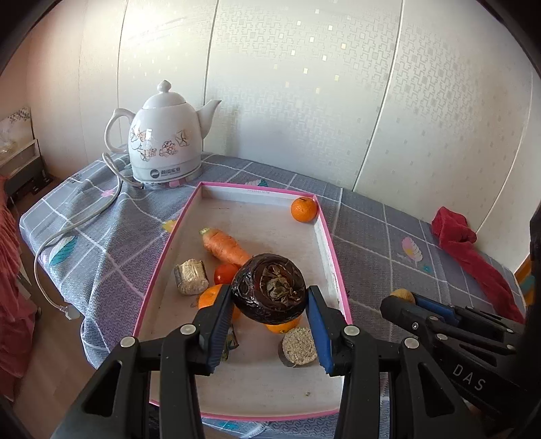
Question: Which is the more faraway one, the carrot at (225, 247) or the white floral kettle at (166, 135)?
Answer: white floral kettle

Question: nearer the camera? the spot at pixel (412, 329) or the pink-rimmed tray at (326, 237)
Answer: spot at pixel (412, 329)

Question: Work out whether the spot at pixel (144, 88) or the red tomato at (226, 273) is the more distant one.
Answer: spot at pixel (144, 88)

